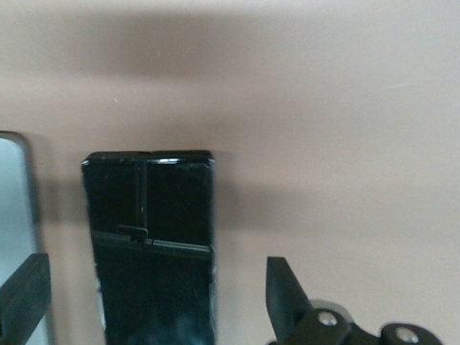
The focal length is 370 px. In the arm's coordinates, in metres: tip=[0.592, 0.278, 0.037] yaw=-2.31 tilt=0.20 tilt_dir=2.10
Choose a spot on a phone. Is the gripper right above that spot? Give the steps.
Phone: pixel (149, 198)
Where the gripper would land: (168, 227)
Offset right in the picture ≈ -0.010 m
Offset up in the picture ≈ 0.017 m
Picture right, in the arm's axes = (cos(yaw), sin(yaw)) = (cos(-2.31), sin(-2.31)) = (-0.674, -0.739)
Picture up, in the arm's axes = (-sin(yaw), cos(yaw)) = (0.739, -0.674)
Move = offset right * picture right + offset up * picture up = -0.010 * (-0.674, -0.739) + 0.017 * (0.739, -0.674) = (0.019, -0.004) m
Target = tip + move = (0.592, 0.278) + (0.019, -0.004) = (0.611, 0.274) m
Distance to move = sqrt(0.019^2 + (-0.004)^2) = 0.019 m
Lined up (within 0.02 m)? 0.019 < 0.02, so yes
